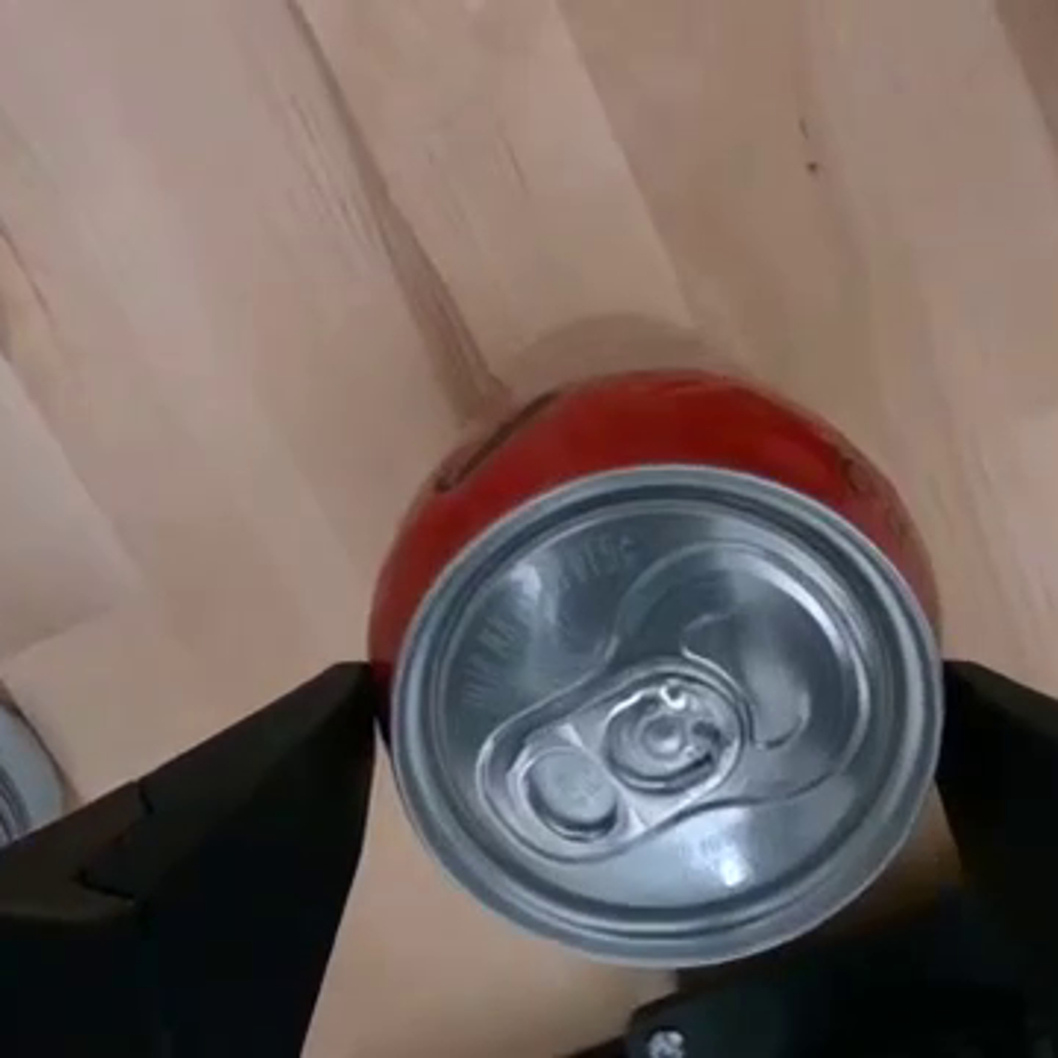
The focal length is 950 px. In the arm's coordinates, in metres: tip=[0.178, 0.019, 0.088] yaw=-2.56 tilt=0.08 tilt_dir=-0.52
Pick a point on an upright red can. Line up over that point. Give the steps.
Upright red can: pixel (656, 721)
Where the gripper would land: (670, 697)
Error right in the image ≈ -0.002 m
Error up in the image ≈ 0.004 m
Image right, in the arm's axes = (cos(yaw), sin(yaw)) = (cos(-2.56), sin(-2.56)) = (-0.836, -0.549)
Image up, in the arm's axes = (-sin(yaw), cos(yaw)) = (0.549, -0.836)
Move = error right · image right + error up · image up = -0.002 · (-0.836, -0.549) + 0.004 · (0.549, -0.836) = (0.004, -0.002) m
New position = tip + move = (0.178, 0.019) + (0.004, -0.002) = (0.182, 0.017) m
Distance to move = √(0.004² + (-0.002)²) = 0.004 m
Lined up before the move (within 0.02 m)? 0.004 < 0.02, so yes
